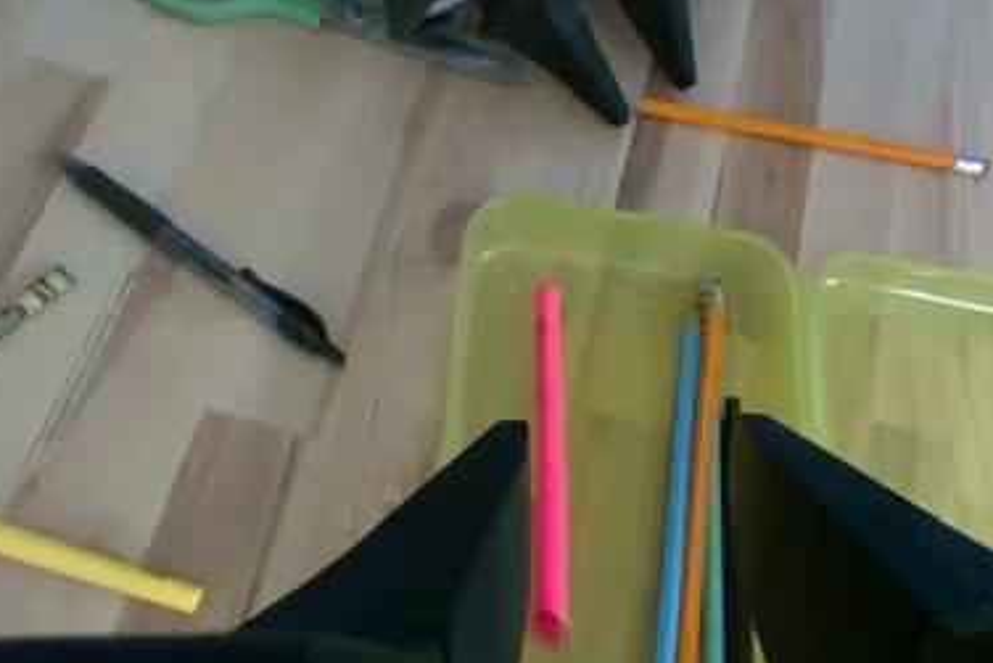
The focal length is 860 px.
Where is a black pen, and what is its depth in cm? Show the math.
Position in the image: (294, 318)
Edge pixels: (58, 163), (344, 353)
Size in pixels = sqrt((344 - 58)**2 + (353 - 163)**2) = 343 px
Actual size ~ 13.8 cm
Distance = focal length * actual size / size in pixels = 860 * 13.8 / 343 = 34.6 cm
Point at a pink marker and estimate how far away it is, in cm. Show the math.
Position in the image: (550, 368)
Edge pixels: (551, 286), (551, 645)
Size in pixels = 645 - 286 = 359 px
Actual size ~ 13.7 cm
Distance = focal length * actual size / size in pixels = 860 * 13.7 / 359 = 32.8 cm
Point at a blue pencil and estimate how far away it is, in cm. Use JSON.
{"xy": [693, 328], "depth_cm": 36.1}
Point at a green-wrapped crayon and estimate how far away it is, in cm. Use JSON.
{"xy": [51, 286], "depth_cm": 31.9}
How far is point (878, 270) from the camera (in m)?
0.393
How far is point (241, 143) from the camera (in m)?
0.357
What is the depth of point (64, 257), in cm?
32.7
